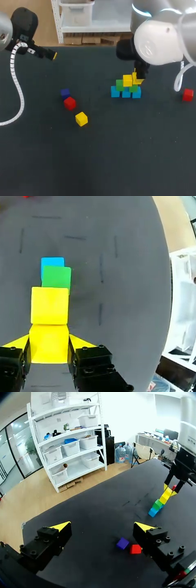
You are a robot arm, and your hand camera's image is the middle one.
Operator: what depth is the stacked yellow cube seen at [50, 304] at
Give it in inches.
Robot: Somewhere near 3.7 inches.
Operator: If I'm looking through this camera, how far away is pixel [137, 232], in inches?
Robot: I'd estimate 9.7 inches.
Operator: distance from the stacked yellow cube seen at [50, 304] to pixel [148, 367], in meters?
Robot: About 0.314 meters apart.
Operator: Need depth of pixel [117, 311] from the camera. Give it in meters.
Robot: Pixel [117, 311] sits about 0.223 meters away.
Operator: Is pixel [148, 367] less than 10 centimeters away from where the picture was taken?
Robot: no
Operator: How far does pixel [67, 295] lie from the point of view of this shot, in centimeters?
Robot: Depth: 9.8 centimeters.
